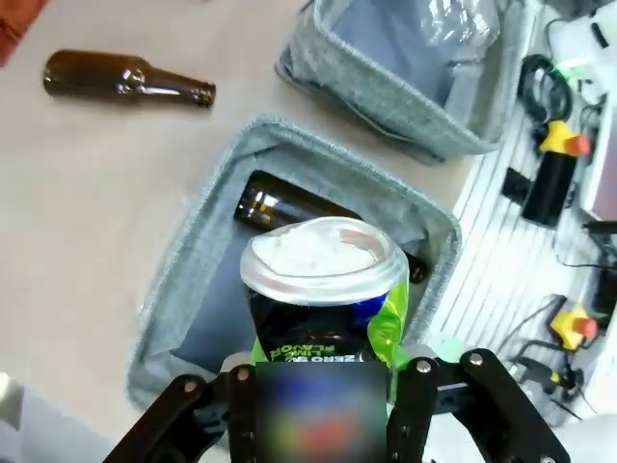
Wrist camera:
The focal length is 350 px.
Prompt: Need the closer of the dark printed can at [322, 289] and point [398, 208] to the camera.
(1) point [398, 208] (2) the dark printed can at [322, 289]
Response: 2

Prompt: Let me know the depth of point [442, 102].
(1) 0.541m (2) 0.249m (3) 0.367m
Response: 3

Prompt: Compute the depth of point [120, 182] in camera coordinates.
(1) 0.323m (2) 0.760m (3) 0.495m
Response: 1

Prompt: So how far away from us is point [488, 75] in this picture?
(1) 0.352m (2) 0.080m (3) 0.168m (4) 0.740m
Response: 1

